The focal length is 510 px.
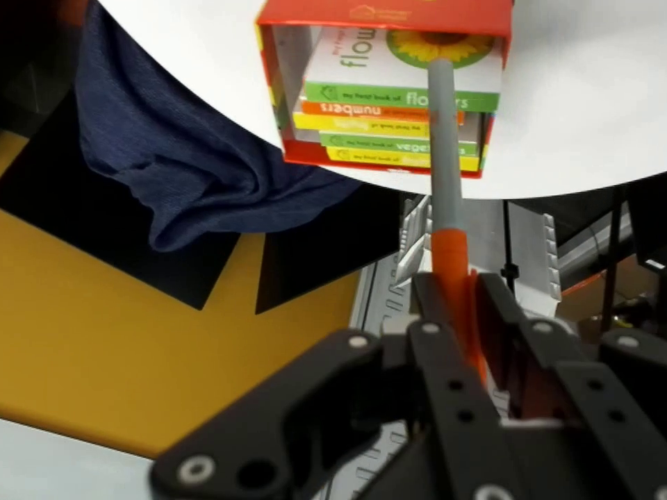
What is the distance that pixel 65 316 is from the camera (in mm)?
1362

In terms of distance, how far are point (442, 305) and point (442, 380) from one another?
0.151ft

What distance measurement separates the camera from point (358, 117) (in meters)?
0.317

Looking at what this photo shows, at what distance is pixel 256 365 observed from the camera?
1422mm

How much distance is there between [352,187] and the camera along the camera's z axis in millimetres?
733

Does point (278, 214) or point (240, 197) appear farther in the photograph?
point (278, 214)

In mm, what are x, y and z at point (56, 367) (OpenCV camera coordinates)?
(-684, 292, 1307)

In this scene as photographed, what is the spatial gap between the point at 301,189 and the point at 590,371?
2.044ft

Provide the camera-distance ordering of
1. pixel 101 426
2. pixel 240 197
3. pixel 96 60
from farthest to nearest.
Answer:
pixel 101 426
pixel 240 197
pixel 96 60

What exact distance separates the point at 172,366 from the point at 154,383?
0.196 ft

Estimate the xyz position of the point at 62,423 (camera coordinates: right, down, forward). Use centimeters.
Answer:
(-65.0, 41.7, 126.6)

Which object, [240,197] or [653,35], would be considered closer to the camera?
[653,35]

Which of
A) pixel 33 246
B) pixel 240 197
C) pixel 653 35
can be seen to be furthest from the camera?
pixel 33 246

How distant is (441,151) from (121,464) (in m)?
1.355

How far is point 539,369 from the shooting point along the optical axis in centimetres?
10.6

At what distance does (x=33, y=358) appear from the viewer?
4.269 feet

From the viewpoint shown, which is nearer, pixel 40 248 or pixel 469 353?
pixel 469 353

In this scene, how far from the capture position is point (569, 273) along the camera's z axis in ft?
4.950

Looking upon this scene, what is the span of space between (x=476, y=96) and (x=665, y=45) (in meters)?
0.177

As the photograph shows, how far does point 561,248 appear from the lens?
1537mm

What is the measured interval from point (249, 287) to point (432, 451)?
1.439 meters

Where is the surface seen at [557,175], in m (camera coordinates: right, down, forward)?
(0.198, -0.066, 0.439)

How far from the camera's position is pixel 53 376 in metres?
1.298
